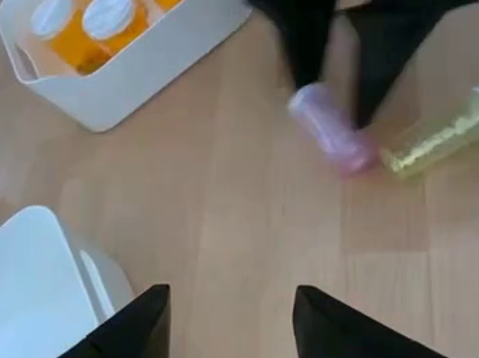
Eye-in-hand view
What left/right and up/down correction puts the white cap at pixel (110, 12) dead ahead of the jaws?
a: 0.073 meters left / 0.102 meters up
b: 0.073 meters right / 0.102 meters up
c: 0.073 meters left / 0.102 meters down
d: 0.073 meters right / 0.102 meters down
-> a
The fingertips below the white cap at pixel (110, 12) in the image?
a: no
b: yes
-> b
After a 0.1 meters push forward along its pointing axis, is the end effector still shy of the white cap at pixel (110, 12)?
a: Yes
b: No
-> a
